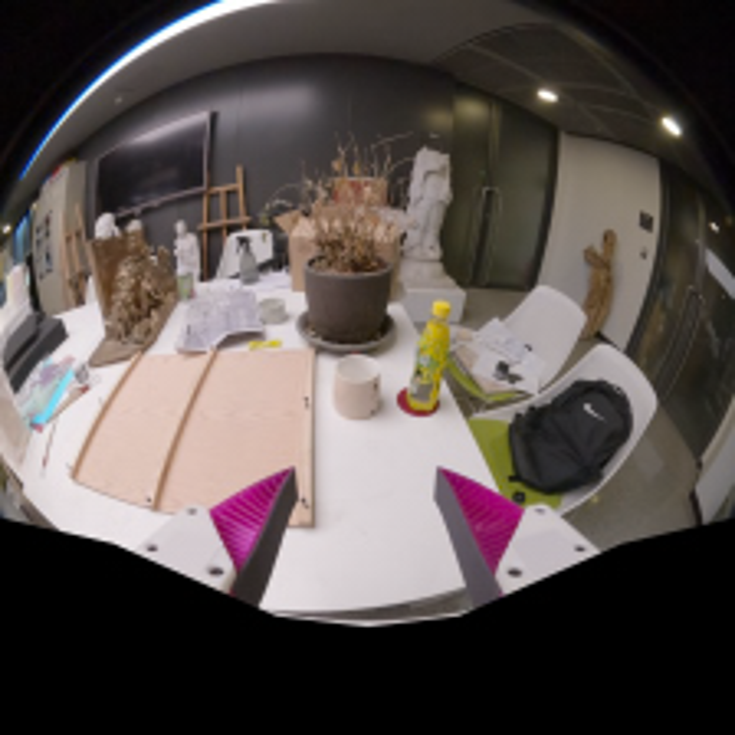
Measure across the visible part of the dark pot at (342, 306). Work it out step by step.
True span ~ 20.5 cm
Opposite edges: (305, 300), (387, 304)
Span in the image = sqrt((387 - 305)**2 + (304 - 300)**2) = 82 px
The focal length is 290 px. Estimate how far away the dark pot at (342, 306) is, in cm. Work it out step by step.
Depth = focal length * true span / span in the image = 290 * 20.5 / 82 = 72.5 cm
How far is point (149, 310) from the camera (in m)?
0.79
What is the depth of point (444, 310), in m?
0.46
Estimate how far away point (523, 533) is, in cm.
8.1
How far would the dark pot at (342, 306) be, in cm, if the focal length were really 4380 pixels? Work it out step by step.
Depth = focal length * true span / span in the image = 4380 * 20.5 / 82 = 1095.0 cm
